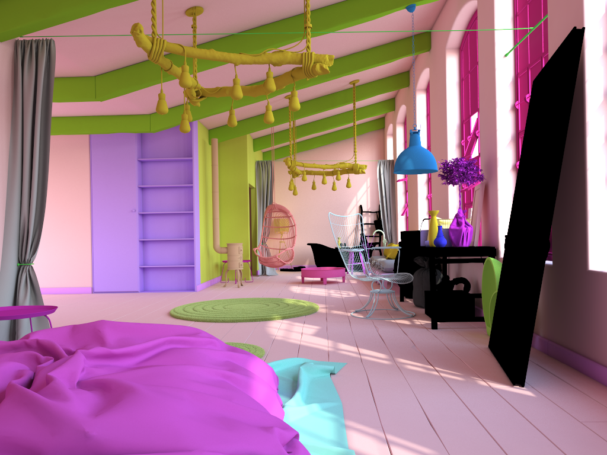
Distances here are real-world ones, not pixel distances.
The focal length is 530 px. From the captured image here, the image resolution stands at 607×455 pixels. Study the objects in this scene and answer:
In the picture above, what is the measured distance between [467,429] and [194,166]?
7.46 m

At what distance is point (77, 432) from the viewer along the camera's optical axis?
1.68m

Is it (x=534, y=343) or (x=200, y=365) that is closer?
(x=200, y=365)

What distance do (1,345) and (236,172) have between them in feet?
29.2

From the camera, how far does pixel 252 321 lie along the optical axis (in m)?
5.89

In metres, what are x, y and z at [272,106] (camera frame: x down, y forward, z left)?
(-2.42, 10.00, 0.59)

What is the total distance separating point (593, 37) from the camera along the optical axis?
3.49 m

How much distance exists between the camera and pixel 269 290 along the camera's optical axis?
9271 millimetres

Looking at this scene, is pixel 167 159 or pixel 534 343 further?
pixel 167 159

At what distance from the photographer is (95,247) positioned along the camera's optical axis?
9.20 metres

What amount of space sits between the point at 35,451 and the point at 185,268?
25.7 feet

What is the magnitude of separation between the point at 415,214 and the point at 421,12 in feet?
12.4

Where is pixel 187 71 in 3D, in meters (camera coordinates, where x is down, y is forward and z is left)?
(-1.27, 4.11, 0.91)

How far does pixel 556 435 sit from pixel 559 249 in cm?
179

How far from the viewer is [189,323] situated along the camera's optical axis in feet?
19.3

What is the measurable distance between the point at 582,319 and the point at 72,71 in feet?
19.2

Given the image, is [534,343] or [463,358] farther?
[534,343]

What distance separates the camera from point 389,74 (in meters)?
10.2

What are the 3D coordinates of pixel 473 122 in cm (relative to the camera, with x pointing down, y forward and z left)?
(-155, 730, -236)

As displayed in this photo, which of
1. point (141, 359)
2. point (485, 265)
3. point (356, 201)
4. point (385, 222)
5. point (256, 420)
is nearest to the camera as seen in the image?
point (256, 420)

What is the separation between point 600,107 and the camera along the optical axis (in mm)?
3485

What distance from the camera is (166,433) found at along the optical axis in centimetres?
176

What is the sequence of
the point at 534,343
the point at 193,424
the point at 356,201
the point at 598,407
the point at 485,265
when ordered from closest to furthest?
the point at 193,424 < the point at 598,407 < the point at 534,343 < the point at 485,265 < the point at 356,201
